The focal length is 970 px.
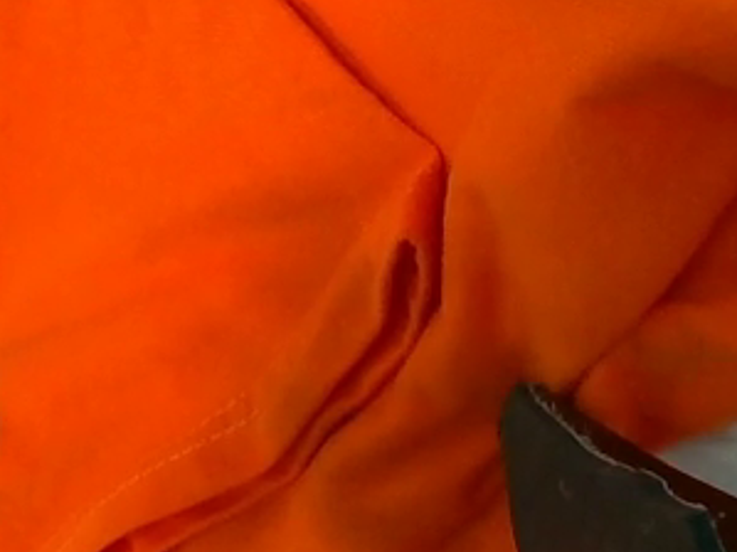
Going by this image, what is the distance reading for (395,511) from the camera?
15.3cm

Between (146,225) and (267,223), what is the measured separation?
35mm

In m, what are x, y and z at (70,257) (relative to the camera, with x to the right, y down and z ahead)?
(-0.069, -0.004, 0.217)

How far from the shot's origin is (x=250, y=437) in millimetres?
176

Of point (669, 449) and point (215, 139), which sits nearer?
point (669, 449)

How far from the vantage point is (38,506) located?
8.21 inches

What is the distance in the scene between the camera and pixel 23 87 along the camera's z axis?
222 millimetres

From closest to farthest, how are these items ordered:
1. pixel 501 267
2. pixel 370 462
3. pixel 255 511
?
pixel 501 267
pixel 370 462
pixel 255 511

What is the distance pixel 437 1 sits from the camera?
0.153 meters

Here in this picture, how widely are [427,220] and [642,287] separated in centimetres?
4.1

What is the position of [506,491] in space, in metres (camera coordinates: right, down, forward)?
(0.021, 0.033, 0.151)

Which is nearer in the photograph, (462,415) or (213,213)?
(462,415)

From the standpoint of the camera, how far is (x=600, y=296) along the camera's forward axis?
12.3 cm

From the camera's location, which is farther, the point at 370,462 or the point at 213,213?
the point at 213,213

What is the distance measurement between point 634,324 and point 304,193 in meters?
0.069

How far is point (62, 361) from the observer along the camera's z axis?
0.712 ft

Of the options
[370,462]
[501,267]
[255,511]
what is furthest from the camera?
[255,511]

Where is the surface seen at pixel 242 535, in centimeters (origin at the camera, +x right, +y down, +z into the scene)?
(-2.4, 4.9, 18.0)

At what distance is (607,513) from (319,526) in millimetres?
65

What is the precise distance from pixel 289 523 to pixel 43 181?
105mm

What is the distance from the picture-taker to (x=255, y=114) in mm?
179

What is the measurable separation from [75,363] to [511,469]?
11.1 centimetres

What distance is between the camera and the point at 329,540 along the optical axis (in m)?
0.159
